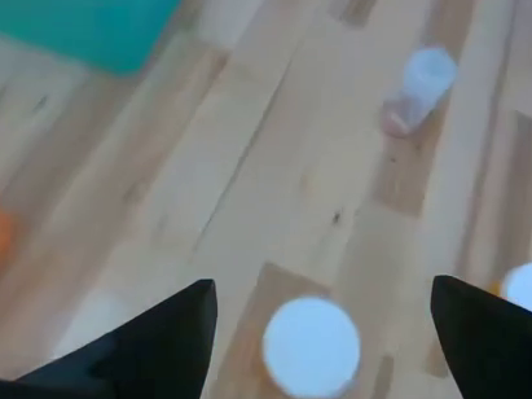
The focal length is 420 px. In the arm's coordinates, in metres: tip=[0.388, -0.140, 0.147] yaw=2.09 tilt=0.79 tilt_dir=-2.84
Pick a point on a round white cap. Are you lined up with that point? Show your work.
Round white cap: at (312, 337)
Going straight down, the gripper lands at: (265, 343)
Error right in the picture ≈ 0.022 m
Error up in the picture ≈ 0.004 m
Picture right, in the arm's axes = (cos(yaw), sin(yaw)) = (cos(2.09), sin(2.09)) = (-0.496, 0.868)
Picture up, in the arm's axes = (-sin(yaw), cos(yaw)) = (-0.868, -0.496)
Move = error right × picture right + error up × picture up = 0.022 × (-0.496, 0.868) + 0.004 × (-0.868, -0.496) = (-0.014, 0.017) m
Goal = tip + move = (0.388, -0.140) + (-0.014, 0.017) = (0.374, -0.123) m
Length of the move = √((-0.014)² + 0.017²) = 0.022 m
Lined up (within 0.02 m)? 0.022 ≥ 0.02, so no
